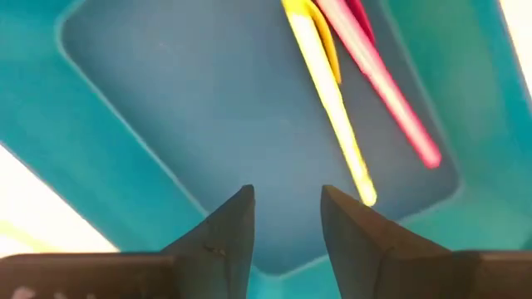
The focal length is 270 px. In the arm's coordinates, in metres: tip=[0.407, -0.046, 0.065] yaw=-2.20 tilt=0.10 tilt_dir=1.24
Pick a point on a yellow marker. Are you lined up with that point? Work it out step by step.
Yellow marker: at (333, 105)
Going straight down, the gripper lands at: (290, 137)
Offset right in the image ~ 0.024 m
Offset up in the image ~ 0.025 m
Image right, in the arm's axes = (cos(yaw), sin(yaw)) = (cos(-2.20), sin(-2.20)) = (-0.589, -0.808)
Image up, in the arm's axes = (-sin(yaw), cos(yaw)) = (0.808, -0.589)
Move = offset right * image right + offset up * image up = 0.024 * (-0.589, -0.808) + 0.025 * (0.808, -0.589) = (0.006, -0.034) m
Goal = tip + move = (0.407, -0.046) + (0.006, -0.034) = (0.413, -0.080) m
Distance to move = sqrt(0.006**2 + (-0.034)**2) = 0.035 m
Lined up (within 0.02 m)? 0.035 >= 0.02, so no
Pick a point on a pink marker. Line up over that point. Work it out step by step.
Pink marker: at (382, 91)
Going straight down, the gripper lands at: (290, 137)
Offset right in the image ~ 0.050 m
Offset up in the image ~ 0.033 m
Image right, in the arm's axes = (cos(yaw), sin(yaw)) = (cos(-2.20), sin(-2.20)) = (-0.589, -0.808)
Image up, in the arm's axes = (-sin(yaw), cos(yaw)) = (0.808, -0.589)
Move = offset right * image right + offset up * image up = 0.050 * (-0.589, -0.808) + 0.033 * (0.808, -0.589) = (-0.003, -0.060) m
Goal = tip + move = (0.407, -0.046) + (-0.003, -0.060) = (0.404, -0.106) m
Distance to move = sqrt((-0.003)**2 + (-0.060)**2) = 0.060 m
Lined up to begin with (within 0.02 m)? 0.060 >= 0.02, so no
